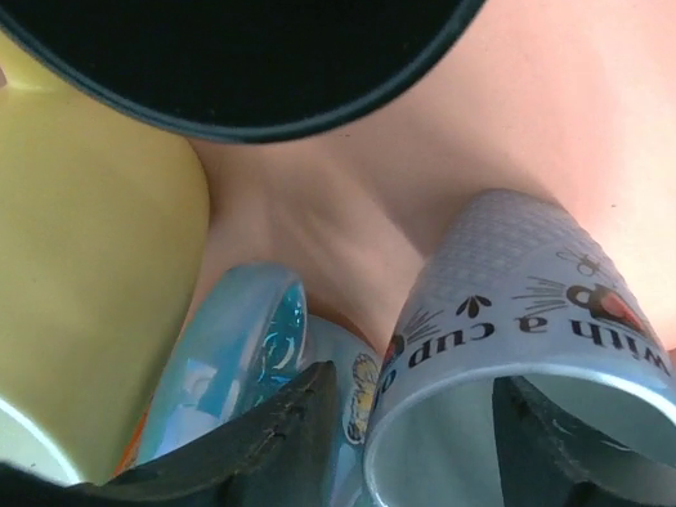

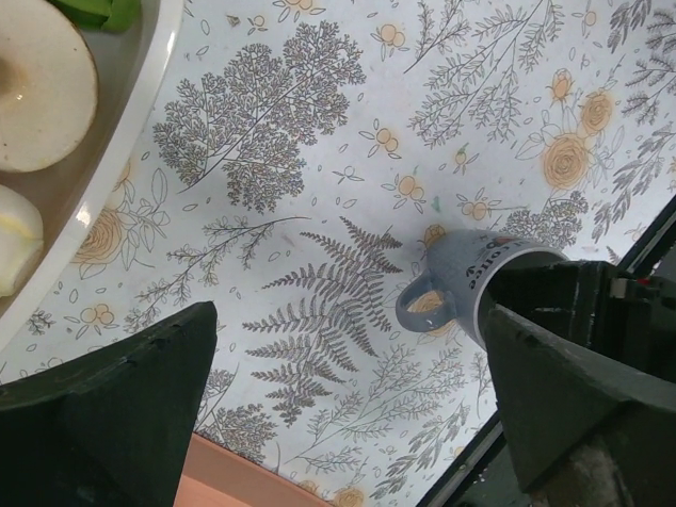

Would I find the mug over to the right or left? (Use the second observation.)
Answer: right
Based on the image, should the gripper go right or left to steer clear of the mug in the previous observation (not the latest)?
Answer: left
